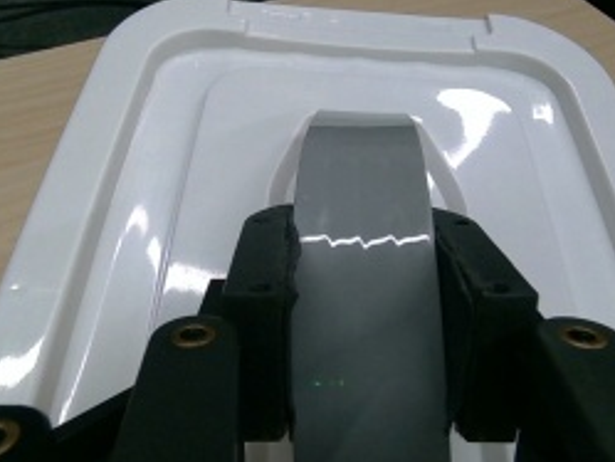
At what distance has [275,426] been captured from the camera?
7.9 cm

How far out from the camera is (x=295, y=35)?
17.9 cm

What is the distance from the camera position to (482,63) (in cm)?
18.0

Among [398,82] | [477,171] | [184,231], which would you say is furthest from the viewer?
[398,82]

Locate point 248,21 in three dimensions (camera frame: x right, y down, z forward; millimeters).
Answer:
(-20, -71, 181)

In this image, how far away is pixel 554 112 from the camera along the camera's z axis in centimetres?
17.2

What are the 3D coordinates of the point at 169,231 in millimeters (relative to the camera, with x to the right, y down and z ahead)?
(-33, 0, 129)

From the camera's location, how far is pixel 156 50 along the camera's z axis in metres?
0.17

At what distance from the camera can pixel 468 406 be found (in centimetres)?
7.9

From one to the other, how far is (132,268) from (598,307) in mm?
108

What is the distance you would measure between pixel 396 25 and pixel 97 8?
5.297 feet

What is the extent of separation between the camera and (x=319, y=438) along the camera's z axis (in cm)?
8.4

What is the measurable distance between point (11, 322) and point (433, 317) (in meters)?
0.08

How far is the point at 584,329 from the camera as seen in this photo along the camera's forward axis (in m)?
0.07

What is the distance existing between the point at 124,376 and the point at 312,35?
0.418 ft

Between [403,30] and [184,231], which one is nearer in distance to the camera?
[184,231]

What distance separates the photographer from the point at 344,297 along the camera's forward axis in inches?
3.48

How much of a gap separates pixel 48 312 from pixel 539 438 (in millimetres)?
86

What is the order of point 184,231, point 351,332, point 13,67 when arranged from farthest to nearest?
point 13,67
point 184,231
point 351,332

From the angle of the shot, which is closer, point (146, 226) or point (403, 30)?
point (146, 226)

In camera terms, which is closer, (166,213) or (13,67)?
(166,213)

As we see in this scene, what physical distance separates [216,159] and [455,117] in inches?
2.94

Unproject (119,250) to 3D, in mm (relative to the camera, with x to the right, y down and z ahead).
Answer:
(-43, 4, 123)
